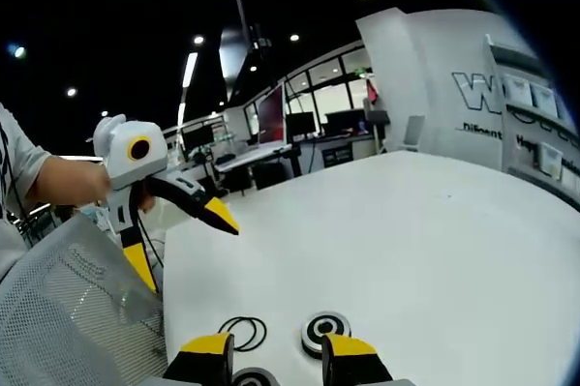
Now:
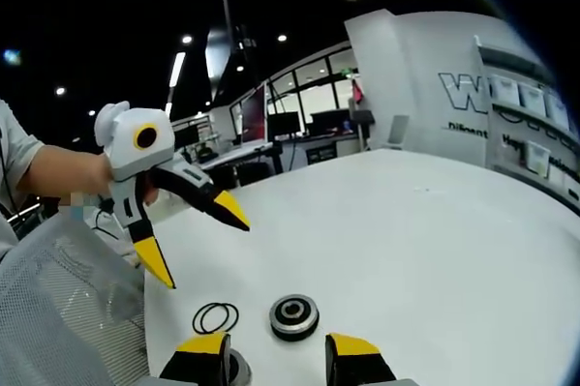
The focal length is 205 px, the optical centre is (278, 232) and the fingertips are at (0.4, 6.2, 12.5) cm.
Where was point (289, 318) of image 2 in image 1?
[314, 331]
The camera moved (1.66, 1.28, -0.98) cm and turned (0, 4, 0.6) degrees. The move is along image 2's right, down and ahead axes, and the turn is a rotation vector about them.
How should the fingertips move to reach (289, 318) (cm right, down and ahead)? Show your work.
Match in image 1: (314, 331)
Lens distortion: too large to triangulate
Depth: about 15.9 cm
Right of the camera: about 0.9 cm
Down from the camera: about 7.1 cm
Offset = (right, down, depth) - fingertips = (0.9, 7.1, 15.9) - (0.4, 6.2, 12.5) = (0.5, 0.9, 3.4) cm
Is that point where the fingertips would close? no
